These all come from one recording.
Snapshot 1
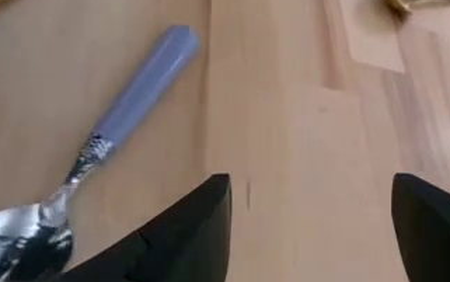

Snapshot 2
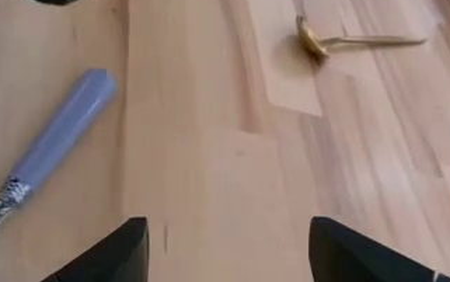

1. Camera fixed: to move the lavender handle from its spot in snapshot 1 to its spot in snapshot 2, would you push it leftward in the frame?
Yes.
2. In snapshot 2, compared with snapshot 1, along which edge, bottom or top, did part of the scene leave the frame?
Bottom.
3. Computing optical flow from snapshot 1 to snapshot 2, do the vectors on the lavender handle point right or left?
Left.
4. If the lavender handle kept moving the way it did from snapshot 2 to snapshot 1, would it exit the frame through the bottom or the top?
The top.
